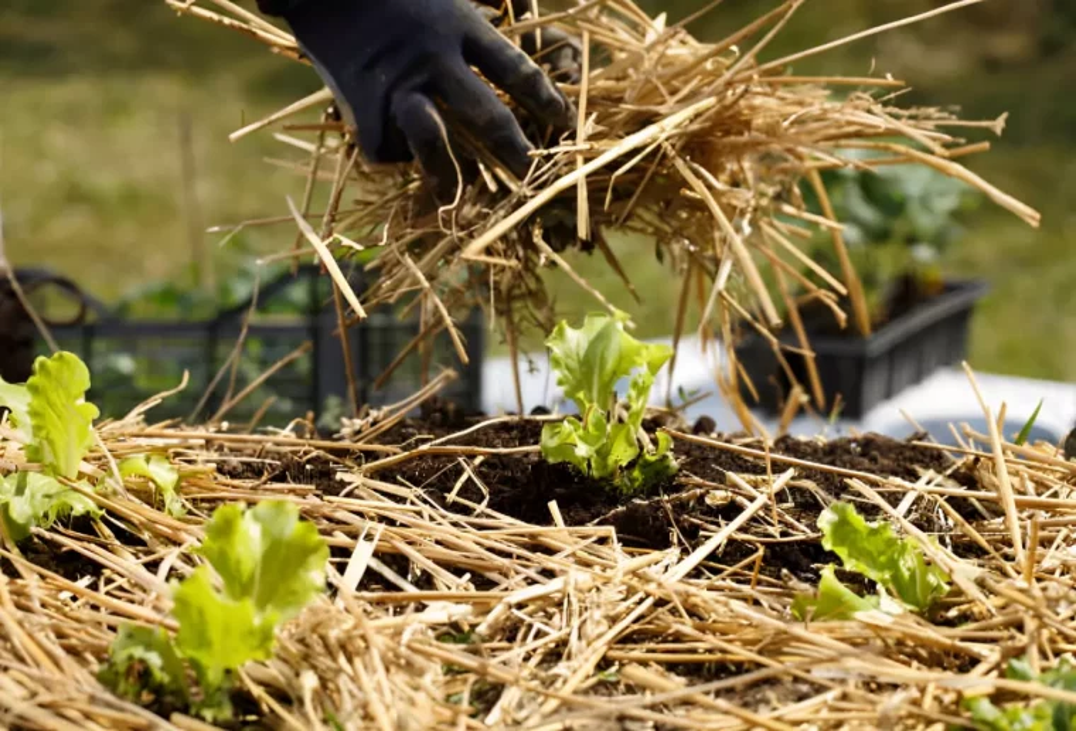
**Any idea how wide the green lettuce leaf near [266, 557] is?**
The green lettuce leaf near [266, 557]: about 2.0 in.

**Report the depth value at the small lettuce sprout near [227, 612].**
Maybe 26.9 in.

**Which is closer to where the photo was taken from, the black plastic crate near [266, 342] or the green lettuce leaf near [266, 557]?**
The green lettuce leaf sits closer.

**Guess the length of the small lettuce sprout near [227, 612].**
around 3.8 in

